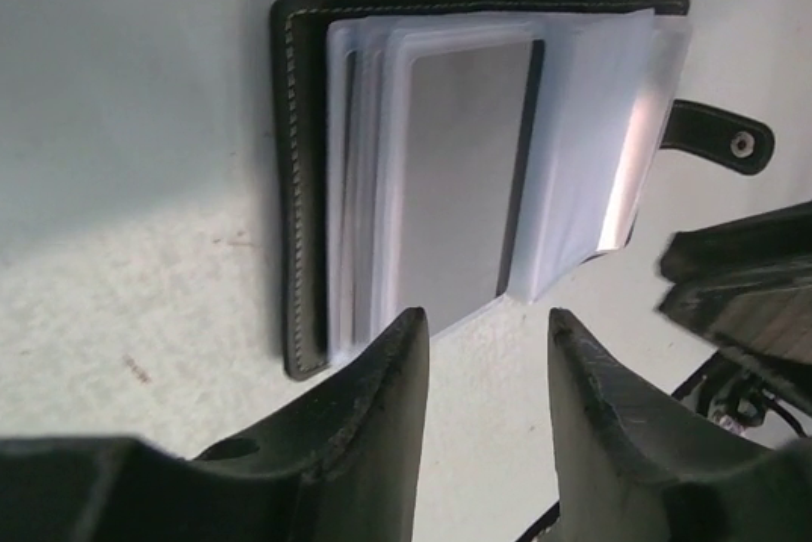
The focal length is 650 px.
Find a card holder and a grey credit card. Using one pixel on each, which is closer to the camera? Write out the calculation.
Card holder: pixel (304, 15), depth: about 14.0 cm
Grey credit card: pixel (474, 85), depth: about 16.8 cm
Comparison: 14.0 < 16.8
Closer to the camera: card holder
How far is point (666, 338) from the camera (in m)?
0.379
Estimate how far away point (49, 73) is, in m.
0.118
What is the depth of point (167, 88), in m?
0.133
